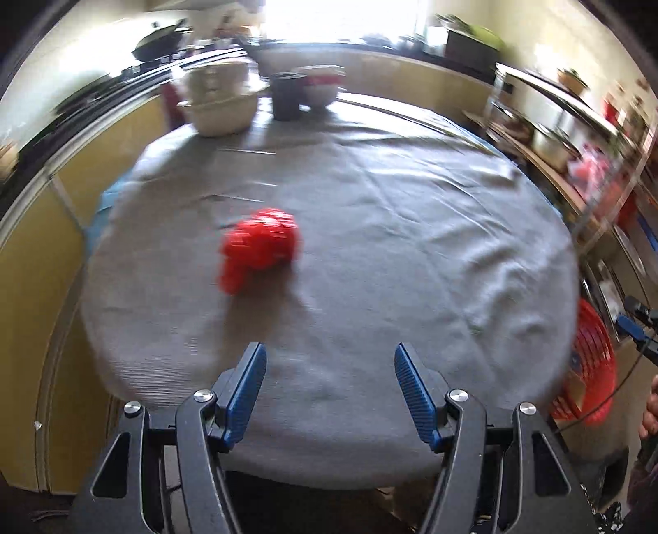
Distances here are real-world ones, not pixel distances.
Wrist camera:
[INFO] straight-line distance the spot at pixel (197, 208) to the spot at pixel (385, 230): 23.0 centimeters.
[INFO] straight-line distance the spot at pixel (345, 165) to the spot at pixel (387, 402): 31.2 centimeters.
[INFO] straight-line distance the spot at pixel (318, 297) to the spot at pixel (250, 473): 15.4 centimeters.
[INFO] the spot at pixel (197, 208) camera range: 27.7 centimeters.
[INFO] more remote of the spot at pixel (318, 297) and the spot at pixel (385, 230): The spot at pixel (385, 230).
